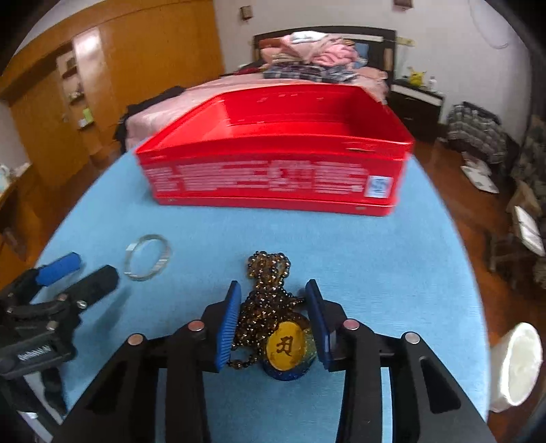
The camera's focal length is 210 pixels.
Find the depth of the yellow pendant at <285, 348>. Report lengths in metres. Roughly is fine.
The camera is 0.09 metres from the yellow pendant at <285, 348>.
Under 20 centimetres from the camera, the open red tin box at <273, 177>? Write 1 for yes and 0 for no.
1
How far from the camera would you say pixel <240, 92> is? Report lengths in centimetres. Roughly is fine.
The camera is 30 centimetres from pixel <240, 92>.
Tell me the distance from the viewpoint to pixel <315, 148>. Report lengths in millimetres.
Maybe 130 millimetres.
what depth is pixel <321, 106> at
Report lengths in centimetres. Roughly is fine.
29 centimetres, roughly.
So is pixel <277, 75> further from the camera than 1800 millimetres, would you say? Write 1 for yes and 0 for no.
0
